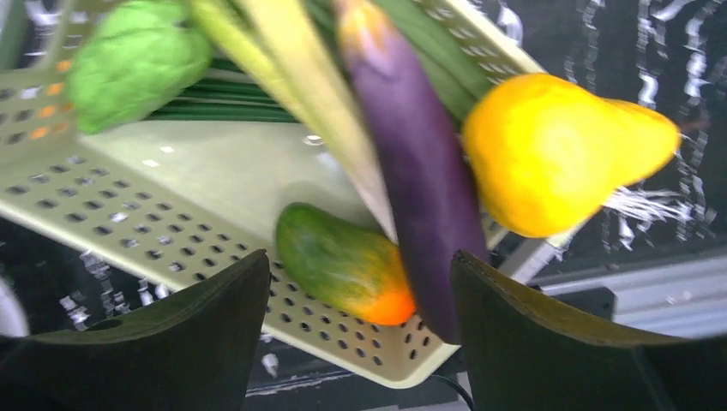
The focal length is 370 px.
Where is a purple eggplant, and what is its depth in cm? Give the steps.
Pixel: (428, 175)
Edges: (383, 175), (461, 152)
Span in the image = √((461 - 383)² + (175 - 152)²) = 81 px
True span ≈ 3.8 cm
Distance from the camera = focal length × true span / span in the image = 370 × 3.8 / 81 = 17.4 cm
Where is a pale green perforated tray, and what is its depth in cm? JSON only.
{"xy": [162, 194], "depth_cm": 26.1}
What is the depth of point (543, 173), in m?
0.145
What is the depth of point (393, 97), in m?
0.157
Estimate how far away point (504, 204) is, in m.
0.161
